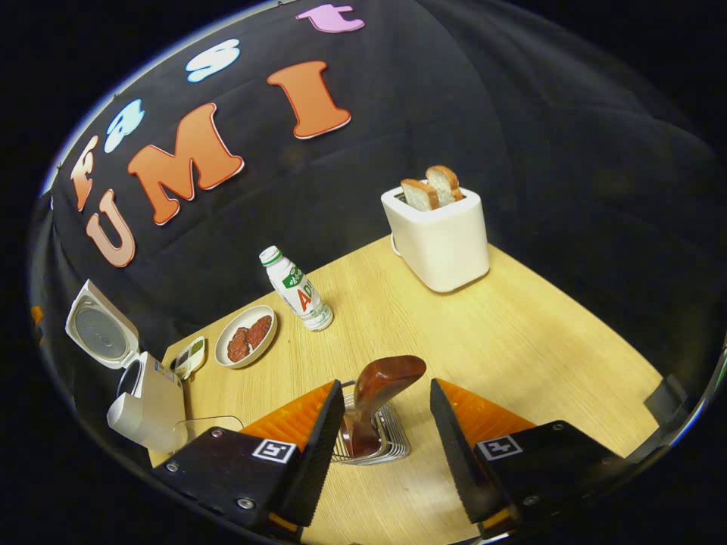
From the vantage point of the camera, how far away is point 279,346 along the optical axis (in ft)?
1.514

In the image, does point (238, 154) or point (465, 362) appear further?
point (238, 154)

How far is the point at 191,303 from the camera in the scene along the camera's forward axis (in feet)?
2.394

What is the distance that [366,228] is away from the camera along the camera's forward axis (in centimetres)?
72.0

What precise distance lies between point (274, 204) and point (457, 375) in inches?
25.09

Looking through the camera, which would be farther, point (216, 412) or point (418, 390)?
point (216, 412)

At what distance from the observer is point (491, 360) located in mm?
253

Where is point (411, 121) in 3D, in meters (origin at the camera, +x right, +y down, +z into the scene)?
(0.125, -0.489, 0.555)

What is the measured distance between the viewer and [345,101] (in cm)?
50.5

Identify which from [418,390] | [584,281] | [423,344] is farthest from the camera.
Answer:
[584,281]

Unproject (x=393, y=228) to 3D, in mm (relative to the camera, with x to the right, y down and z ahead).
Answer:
(58, -97, 468)

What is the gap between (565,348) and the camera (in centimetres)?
20.8

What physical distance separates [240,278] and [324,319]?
44.1 cm

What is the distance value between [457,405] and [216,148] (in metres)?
0.775

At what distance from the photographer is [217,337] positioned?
23.58 inches

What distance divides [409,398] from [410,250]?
0.270 metres

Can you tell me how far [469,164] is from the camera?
638 mm

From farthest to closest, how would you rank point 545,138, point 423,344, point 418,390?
point 545,138 > point 423,344 > point 418,390

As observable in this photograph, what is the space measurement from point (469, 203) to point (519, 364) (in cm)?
24.7

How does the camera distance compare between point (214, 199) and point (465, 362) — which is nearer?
point (465, 362)

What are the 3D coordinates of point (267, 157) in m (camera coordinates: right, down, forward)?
(-0.267, -0.356, 0.557)

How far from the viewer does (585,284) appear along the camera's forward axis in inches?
21.44

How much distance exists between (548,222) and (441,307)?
566 millimetres
